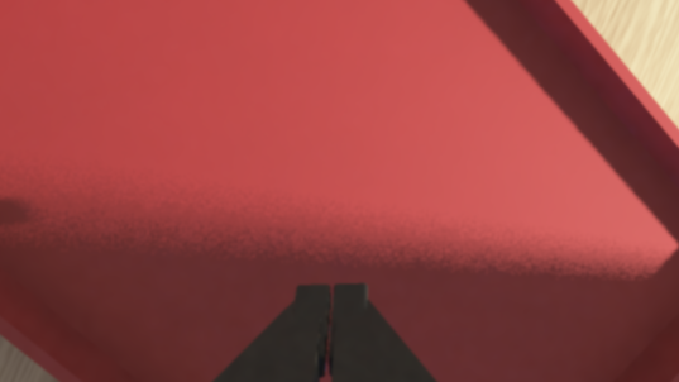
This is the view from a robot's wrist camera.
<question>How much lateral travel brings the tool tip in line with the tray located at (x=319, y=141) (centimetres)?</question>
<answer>left: 0.8 cm</answer>
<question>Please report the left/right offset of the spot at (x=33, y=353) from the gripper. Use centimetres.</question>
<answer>left: 9.8 cm</answer>
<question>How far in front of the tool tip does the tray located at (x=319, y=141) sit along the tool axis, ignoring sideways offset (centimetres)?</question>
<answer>6.8 cm</answer>
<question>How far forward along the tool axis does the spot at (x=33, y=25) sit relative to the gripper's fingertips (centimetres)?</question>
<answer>6.9 cm</answer>
